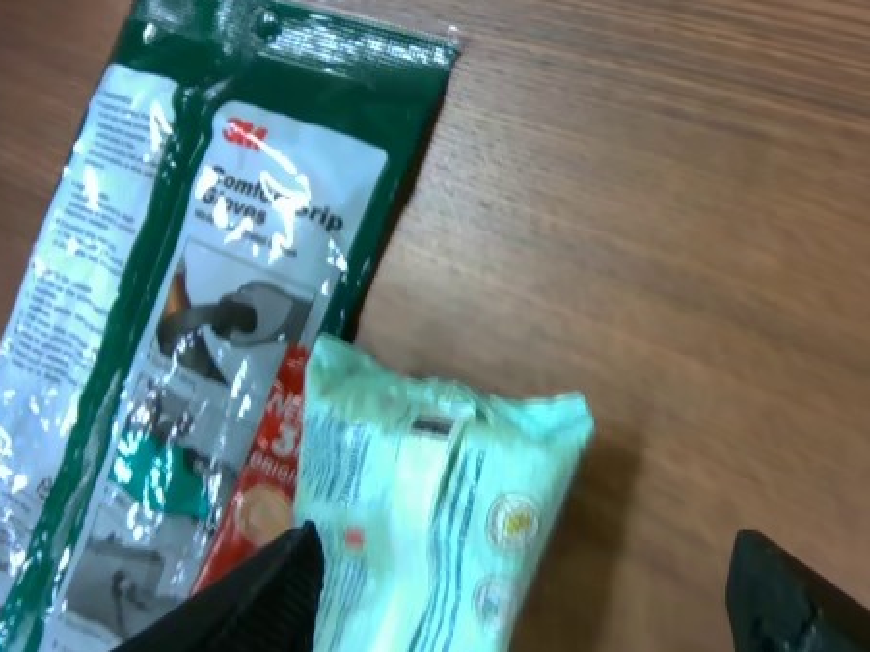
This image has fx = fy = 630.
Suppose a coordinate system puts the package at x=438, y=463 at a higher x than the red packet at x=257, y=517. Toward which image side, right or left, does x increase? right
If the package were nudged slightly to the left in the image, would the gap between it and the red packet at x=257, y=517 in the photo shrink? yes
